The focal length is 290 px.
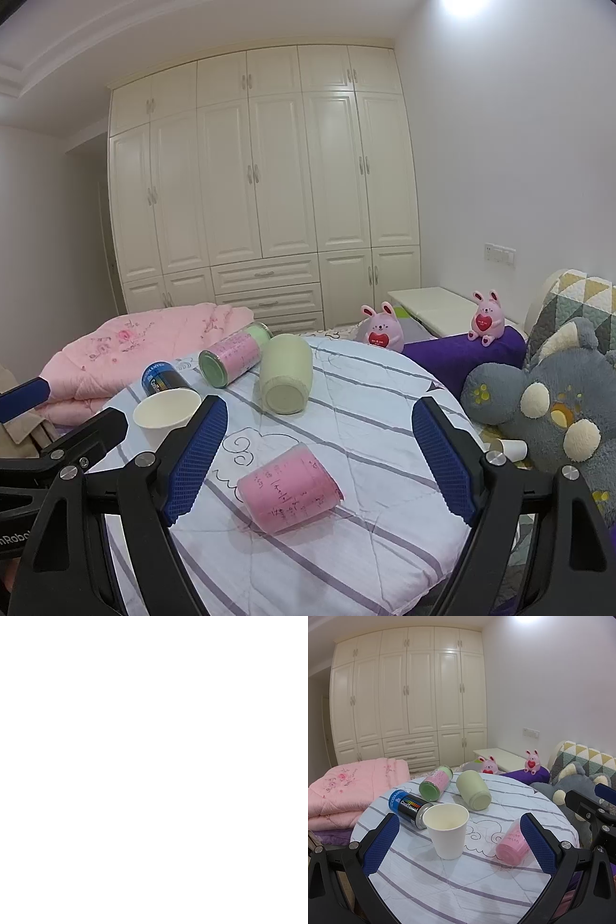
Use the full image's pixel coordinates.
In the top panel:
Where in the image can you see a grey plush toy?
(570, 412)

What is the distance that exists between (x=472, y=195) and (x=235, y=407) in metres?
1.558

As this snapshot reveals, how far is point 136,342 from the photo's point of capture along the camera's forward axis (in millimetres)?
1126

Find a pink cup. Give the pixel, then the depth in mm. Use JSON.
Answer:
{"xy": [287, 486], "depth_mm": 188}

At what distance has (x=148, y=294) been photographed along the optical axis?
205.6cm

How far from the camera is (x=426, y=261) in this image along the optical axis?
2032 millimetres

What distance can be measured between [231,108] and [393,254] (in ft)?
5.449

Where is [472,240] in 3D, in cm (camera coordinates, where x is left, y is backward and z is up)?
(-90.2, -140.9, 38.4)

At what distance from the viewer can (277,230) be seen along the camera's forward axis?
202.5cm

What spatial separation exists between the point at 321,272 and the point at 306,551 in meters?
2.006

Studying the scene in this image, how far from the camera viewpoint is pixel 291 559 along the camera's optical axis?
163 mm

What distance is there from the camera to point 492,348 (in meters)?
0.742

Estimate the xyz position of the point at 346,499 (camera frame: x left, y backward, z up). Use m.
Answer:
(-0.033, -0.219, -0.171)

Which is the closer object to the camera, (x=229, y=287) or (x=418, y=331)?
(x=418, y=331)

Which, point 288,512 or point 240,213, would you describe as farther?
point 240,213

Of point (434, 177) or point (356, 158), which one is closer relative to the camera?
point (434, 177)

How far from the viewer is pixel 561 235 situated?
76.1 centimetres

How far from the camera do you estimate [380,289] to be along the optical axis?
2.181 meters

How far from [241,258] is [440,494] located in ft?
6.607
